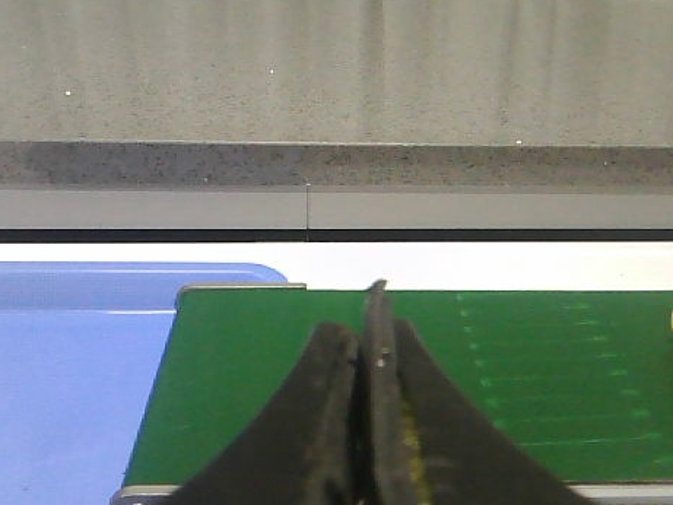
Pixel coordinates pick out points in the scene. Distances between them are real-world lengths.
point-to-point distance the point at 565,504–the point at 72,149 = 57cm
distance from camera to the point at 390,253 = 62cm
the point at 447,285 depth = 57cm
